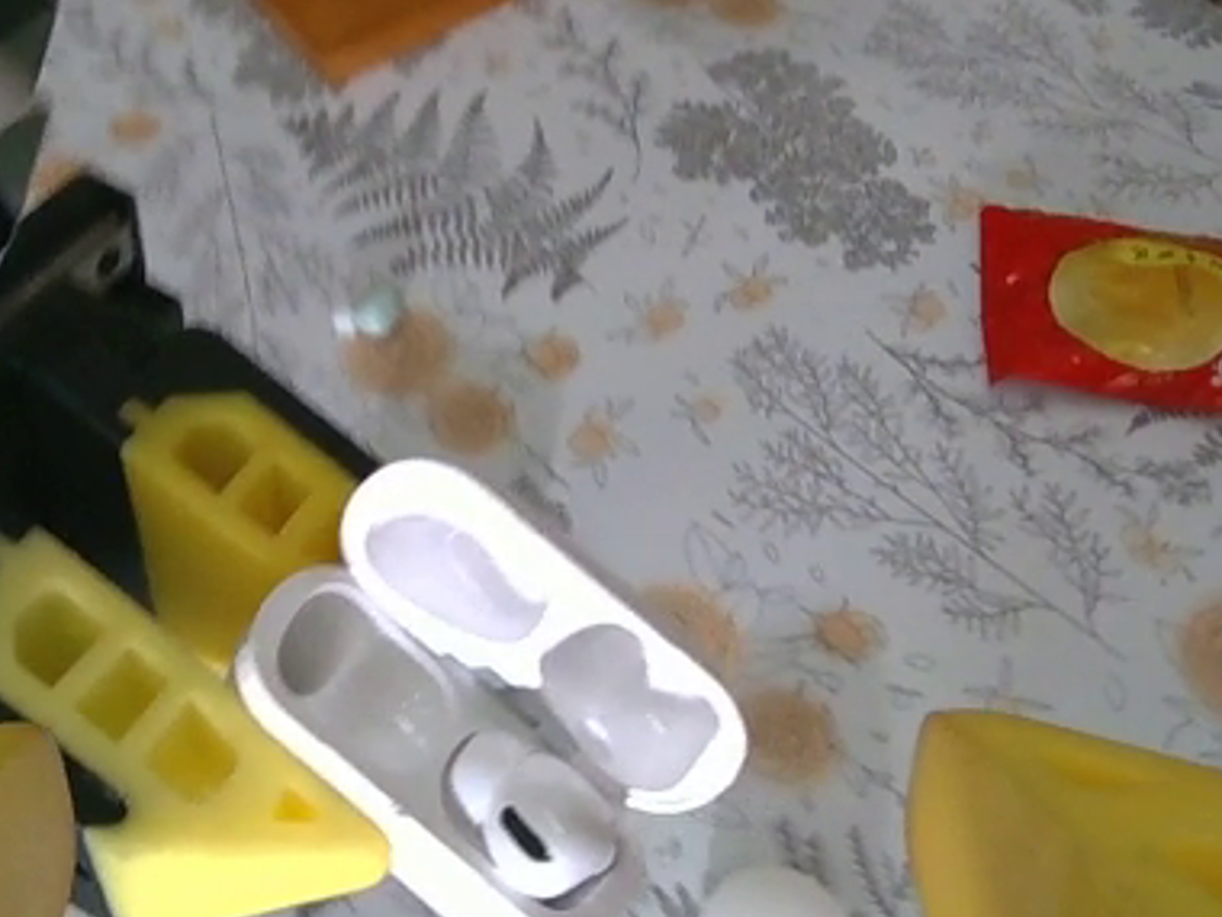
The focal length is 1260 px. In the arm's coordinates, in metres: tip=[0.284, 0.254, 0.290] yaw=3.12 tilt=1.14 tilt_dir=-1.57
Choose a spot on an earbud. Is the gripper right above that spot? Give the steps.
Earbud: pixel (548, 825)
Spot straight below the gripper: below the image
Error right in the image ≈ 0.004 m
Error up in the image ≈ 0.017 m
Image right, in the arm's axes = (cos(yaw), sin(yaw)) = (cos(3.12), sin(3.12)) = (-1.000, 0.022)
Image up, in the arm's axes = (-sin(yaw), cos(yaw)) = (-0.022, -1.000)
Move = error right * image right + error up * image up = 0.004 * (-1.000, 0.022) + 0.017 * (-0.022, -1.000) = (-0.004, -0.017) m
Target = tip + move = (0.284, 0.254) + (-0.004, -0.017) = (0.280, 0.237) m
Distance to move = sqrt((-0.004)^2 + (-0.017)^2) = 0.017 m
Lined up (within 0.02 m)? 0.017 < 0.02, so yes
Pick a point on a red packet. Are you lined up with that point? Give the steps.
Red packet: pixel (1120, 310)
Spot straight below the gripper: below the image
Error right in the image ≈ 0.209 m
Error up in the image ≈ 0.241 m
Image right, in the arm's axes = (cos(yaw), sin(yaw)) = (cos(3.12), sin(3.12)) = (-1.000, 0.022)
Image up, in the arm's axes = (-sin(yaw), cos(yaw)) = (-0.022, -1.000)
Move = error right * image right + error up * image up = 0.209 * (-1.000, 0.022) + 0.241 * (-0.022, -1.000) = (-0.214, -0.236) m
Target = tip + move = (0.284, 0.254) + (-0.214, -0.236) = (0.070, 0.018) m
Distance to move = sqrt((-0.214)^2 + (-0.236)^2) = 0.319 m
Lined up (within 0.02 m)? 0.319 >= 0.02, so no
